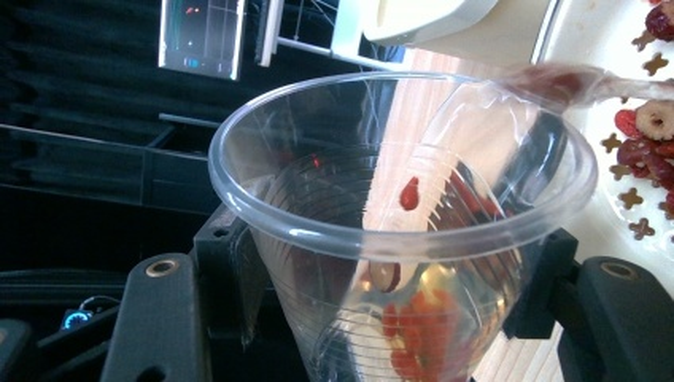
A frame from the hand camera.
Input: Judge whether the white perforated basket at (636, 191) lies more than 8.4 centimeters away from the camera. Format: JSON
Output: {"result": true}
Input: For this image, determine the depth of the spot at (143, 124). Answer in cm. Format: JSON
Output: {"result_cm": 200}
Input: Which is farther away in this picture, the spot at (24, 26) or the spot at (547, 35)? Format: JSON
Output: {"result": "spot at (24, 26)"}
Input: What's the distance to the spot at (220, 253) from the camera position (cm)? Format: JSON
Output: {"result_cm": 7}
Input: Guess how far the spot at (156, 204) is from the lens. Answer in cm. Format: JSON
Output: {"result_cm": 150}
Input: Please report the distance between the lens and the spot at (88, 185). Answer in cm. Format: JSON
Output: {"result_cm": 213}
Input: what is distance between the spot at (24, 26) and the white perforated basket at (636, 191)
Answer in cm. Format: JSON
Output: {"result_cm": 253}
